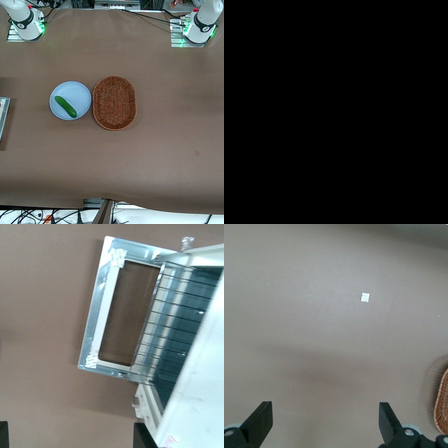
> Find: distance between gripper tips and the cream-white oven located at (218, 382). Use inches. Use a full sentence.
The gap from the gripper tips to the cream-white oven located at (218, 382) is around 10.0 inches.
